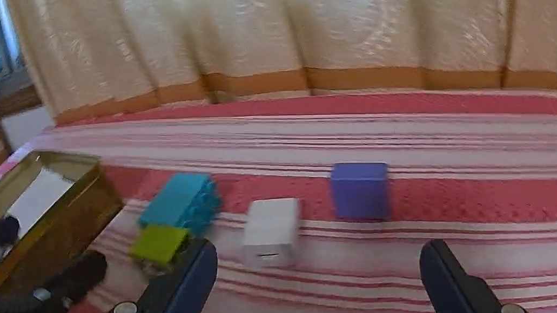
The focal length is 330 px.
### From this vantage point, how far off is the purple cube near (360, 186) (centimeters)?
The distance between the lens and the purple cube near (360, 186) is 22.2 cm.

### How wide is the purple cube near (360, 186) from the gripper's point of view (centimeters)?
Width-wise, the purple cube near (360, 186) comes in at 3.9 cm.

